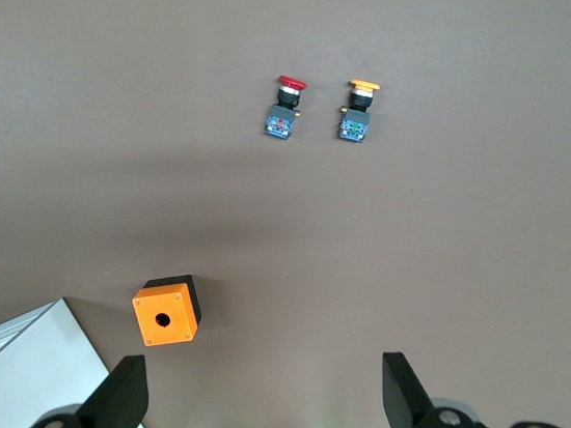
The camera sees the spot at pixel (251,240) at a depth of 602 mm.
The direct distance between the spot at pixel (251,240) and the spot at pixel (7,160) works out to 369 mm.
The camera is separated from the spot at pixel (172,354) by 657 mm.
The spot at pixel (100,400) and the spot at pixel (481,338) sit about 654 mm from each other.
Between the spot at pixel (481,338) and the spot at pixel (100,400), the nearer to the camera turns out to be the spot at pixel (100,400).
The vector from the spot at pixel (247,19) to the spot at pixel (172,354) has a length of 522 mm.
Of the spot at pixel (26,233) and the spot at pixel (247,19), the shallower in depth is the spot at pixel (247,19).
